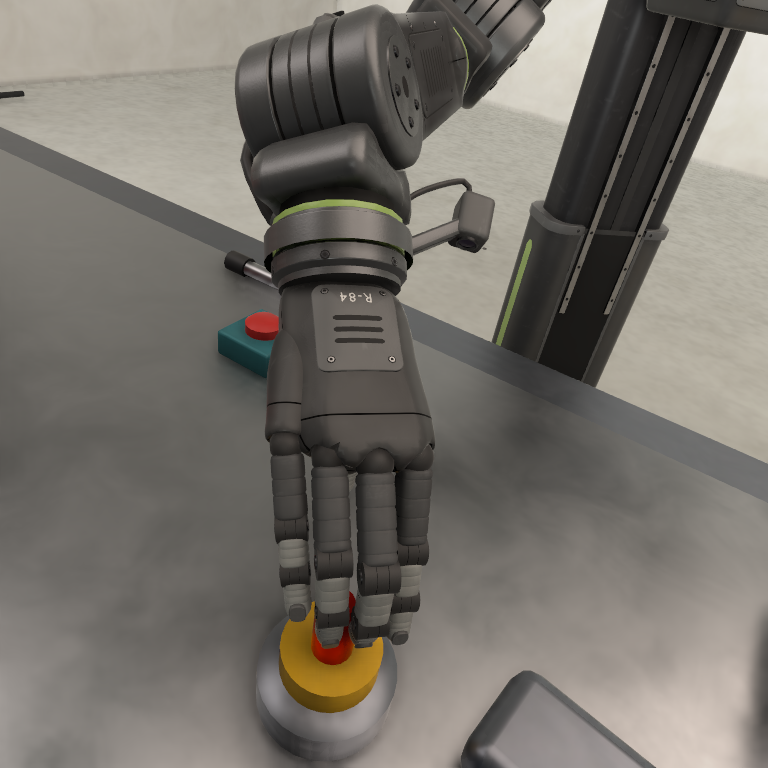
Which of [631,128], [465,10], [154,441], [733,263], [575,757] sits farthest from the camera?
[733,263]

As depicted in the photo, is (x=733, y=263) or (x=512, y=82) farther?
(x=512, y=82)

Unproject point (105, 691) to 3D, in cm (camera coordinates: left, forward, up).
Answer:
(13.3, 28.4, -14.6)

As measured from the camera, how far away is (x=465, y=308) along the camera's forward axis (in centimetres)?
255.5

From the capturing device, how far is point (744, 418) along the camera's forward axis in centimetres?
218.6

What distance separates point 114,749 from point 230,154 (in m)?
3.923

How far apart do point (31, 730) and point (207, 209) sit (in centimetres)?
301.2

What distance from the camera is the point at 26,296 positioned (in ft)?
1.779

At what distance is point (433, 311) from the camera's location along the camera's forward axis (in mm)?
2492

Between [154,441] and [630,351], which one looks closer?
[154,441]

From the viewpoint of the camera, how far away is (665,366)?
7.899 feet

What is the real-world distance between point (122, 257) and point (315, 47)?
457 mm

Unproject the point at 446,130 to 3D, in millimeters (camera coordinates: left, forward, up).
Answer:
(-535, 5104, 2171)

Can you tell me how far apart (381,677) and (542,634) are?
0.110 metres

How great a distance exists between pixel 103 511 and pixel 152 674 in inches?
4.47

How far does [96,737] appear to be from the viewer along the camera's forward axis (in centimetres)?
26.8

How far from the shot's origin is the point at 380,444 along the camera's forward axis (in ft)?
0.721

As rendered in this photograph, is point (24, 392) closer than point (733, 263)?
Yes

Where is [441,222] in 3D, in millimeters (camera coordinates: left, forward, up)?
(-322, 3334, 903)

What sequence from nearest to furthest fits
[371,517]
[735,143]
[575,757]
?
[371,517], [575,757], [735,143]

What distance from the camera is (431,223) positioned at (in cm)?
329.9

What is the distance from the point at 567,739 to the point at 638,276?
0.910 meters

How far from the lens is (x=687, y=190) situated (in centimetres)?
467.9
